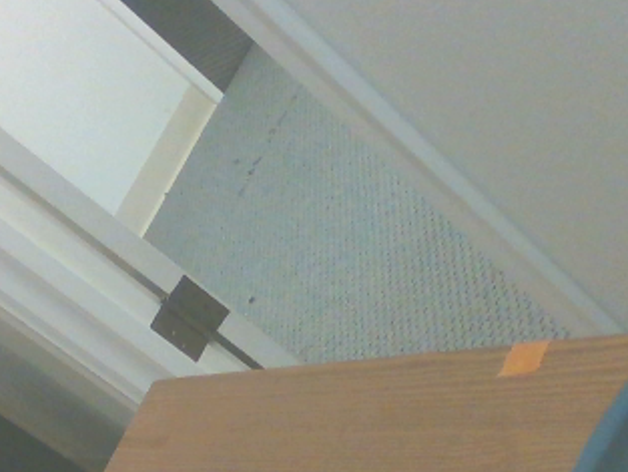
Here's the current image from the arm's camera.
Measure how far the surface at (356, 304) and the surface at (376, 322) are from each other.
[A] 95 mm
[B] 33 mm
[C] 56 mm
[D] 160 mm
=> [A] 95 mm
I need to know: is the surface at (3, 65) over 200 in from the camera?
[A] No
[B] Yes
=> [A] No
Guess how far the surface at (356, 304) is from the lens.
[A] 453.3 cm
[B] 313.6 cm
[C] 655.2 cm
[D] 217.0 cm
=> [D] 217.0 cm
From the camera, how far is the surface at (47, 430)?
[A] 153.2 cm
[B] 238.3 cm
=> [B] 238.3 cm
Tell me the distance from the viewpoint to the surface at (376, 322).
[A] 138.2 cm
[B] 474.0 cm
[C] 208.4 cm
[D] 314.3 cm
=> [C] 208.4 cm
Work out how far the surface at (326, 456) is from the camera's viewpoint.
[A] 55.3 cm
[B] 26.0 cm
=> [A] 55.3 cm
